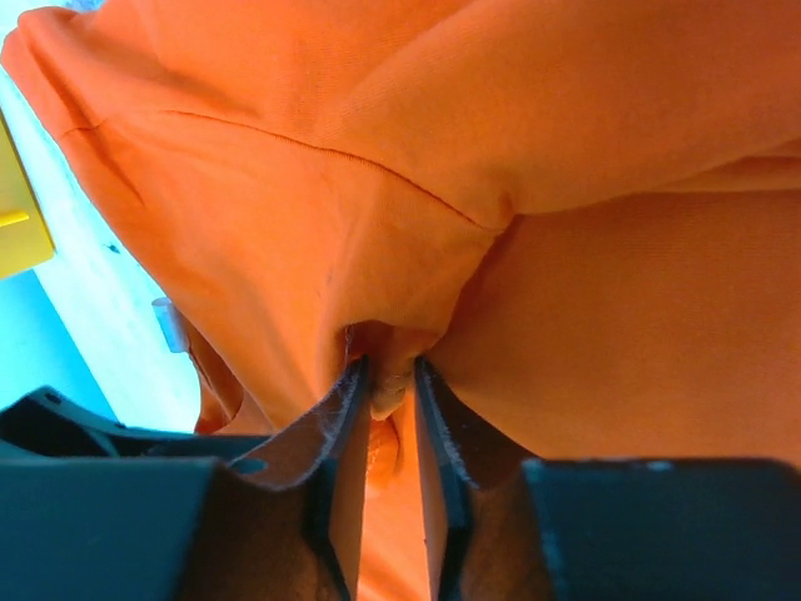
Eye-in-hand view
Suppose the yellow plastic tray at [26, 244] gets nudged to the left in the picture; would it end up more centred?
(a) no
(b) yes
=> a
Would cropping away the left half of the photo leave the part of the yellow plastic tray at [26, 244] in it?
(a) no
(b) yes
=> a
Laying a cloth over one half of the frame, right or left, which half leaves the part of the orange cloth at [541, 194] covered?
(a) left
(b) right
=> b
